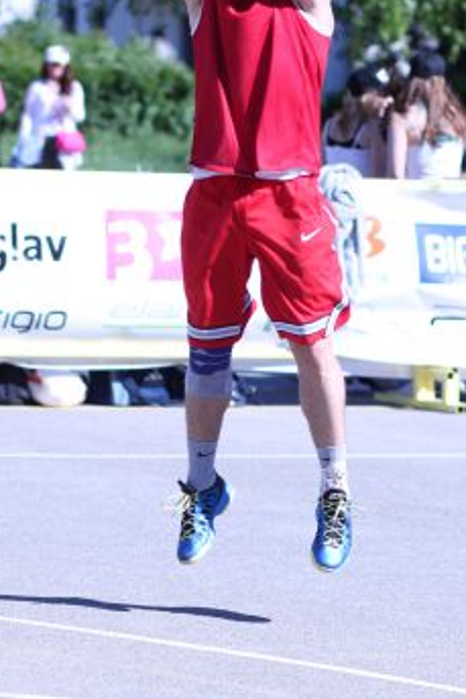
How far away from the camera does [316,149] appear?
328 inches

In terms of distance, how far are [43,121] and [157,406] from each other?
9202 mm

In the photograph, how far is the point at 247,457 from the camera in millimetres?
12298

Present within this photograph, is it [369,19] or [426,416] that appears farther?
[369,19]

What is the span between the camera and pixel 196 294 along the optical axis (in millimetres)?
8413

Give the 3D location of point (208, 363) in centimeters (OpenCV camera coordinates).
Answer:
(-8, 5, 852)

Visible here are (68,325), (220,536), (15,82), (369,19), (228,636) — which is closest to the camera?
(228,636)

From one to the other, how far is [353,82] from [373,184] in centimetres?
123

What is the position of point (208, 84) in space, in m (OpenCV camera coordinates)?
(-0.08, -0.86, 8.25)

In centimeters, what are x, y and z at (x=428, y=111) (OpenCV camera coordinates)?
(123, -150, 1609)

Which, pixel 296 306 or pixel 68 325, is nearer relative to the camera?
pixel 296 306

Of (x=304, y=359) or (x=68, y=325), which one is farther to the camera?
(x=68, y=325)

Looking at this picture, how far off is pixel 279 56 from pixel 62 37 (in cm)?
4103

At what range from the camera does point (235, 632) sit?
306 inches

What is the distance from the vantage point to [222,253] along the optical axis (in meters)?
8.30

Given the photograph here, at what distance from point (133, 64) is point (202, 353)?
3948cm

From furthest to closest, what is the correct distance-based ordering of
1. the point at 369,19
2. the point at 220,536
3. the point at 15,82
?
1. the point at 15,82
2. the point at 369,19
3. the point at 220,536

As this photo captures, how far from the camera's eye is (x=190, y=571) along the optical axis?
8902 mm

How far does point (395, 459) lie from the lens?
12479mm

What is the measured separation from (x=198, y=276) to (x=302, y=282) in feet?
1.15

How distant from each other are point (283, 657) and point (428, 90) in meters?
9.09

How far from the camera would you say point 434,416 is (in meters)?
14.8

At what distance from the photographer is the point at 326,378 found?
8370mm
